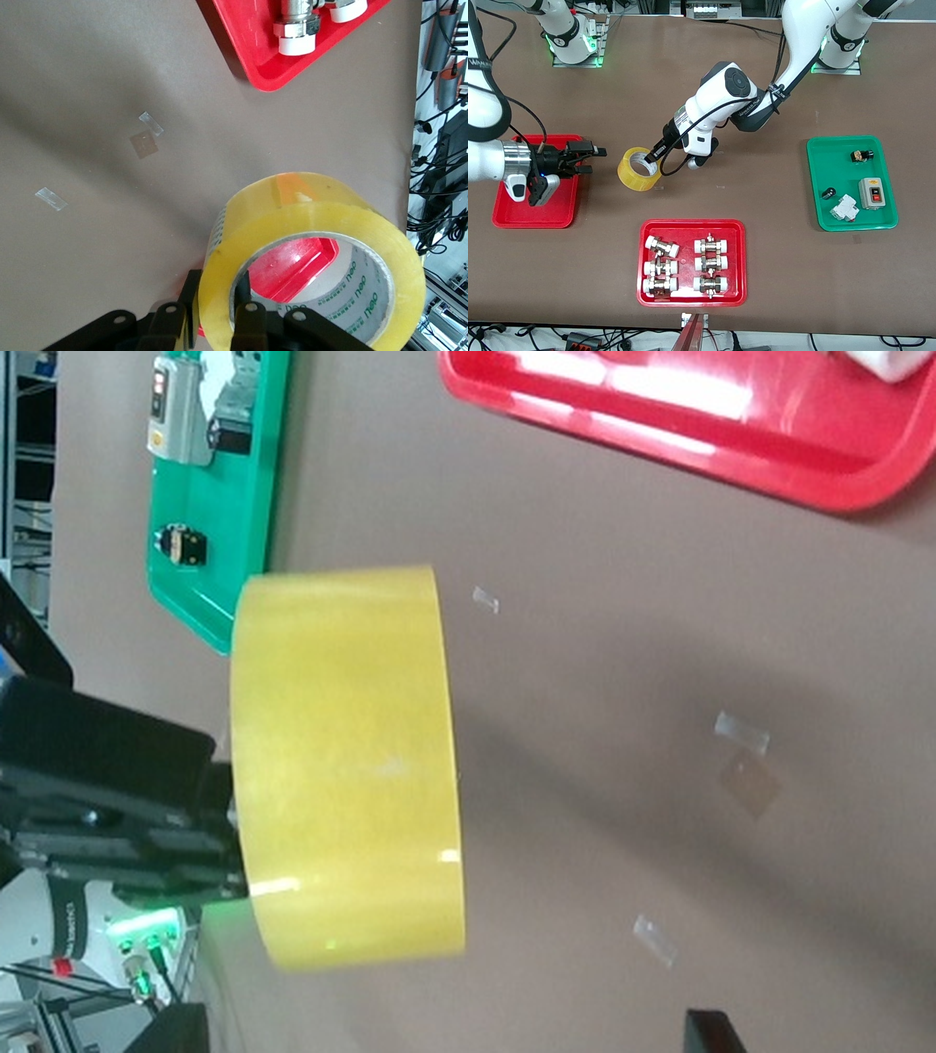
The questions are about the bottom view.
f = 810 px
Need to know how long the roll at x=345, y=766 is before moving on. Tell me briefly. Looks like 119 mm.
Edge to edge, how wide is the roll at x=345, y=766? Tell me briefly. roughly 60 mm
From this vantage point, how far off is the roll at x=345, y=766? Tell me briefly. Estimated at 219 mm.
